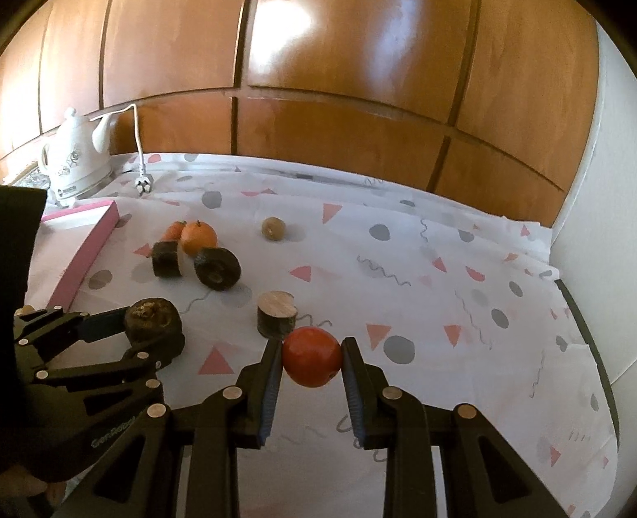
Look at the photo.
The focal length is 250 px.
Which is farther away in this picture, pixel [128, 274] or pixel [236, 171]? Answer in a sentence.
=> That would be pixel [236, 171].
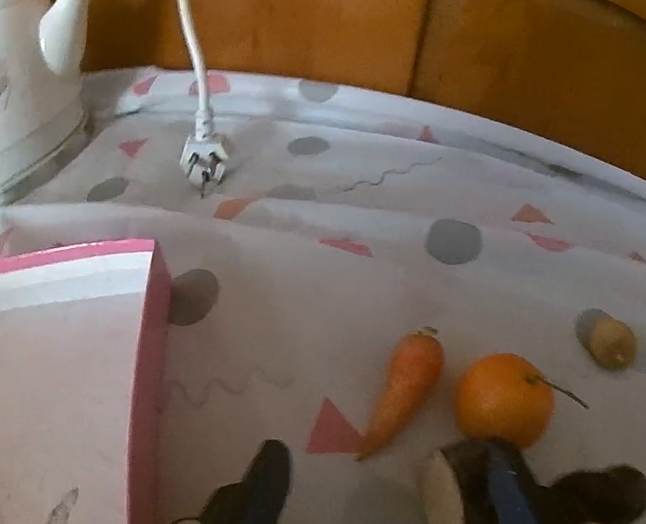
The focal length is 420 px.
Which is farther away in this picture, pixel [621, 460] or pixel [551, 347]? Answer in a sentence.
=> That would be pixel [551, 347].
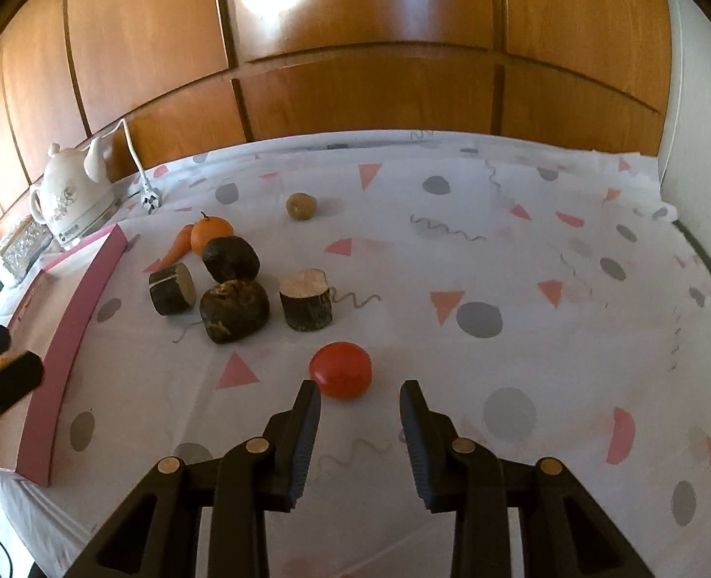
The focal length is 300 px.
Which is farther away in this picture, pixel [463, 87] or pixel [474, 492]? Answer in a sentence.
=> That would be pixel [463, 87].
